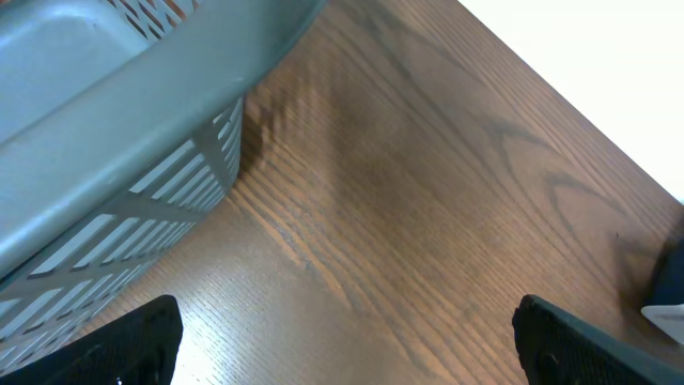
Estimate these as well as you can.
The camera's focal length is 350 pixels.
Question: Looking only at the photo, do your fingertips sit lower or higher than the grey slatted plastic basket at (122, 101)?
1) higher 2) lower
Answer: 2) lower

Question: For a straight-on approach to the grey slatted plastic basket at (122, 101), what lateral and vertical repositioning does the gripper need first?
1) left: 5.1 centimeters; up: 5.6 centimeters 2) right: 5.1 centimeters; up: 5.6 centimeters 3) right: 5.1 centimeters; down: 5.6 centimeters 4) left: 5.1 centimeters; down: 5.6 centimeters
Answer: 1) left: 5.1 centimeters; up: 5.6 centimeters

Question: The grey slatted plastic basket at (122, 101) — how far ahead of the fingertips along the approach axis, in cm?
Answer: 1.1 centimeters

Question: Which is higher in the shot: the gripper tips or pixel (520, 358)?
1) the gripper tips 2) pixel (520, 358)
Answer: 1) the gripper tips

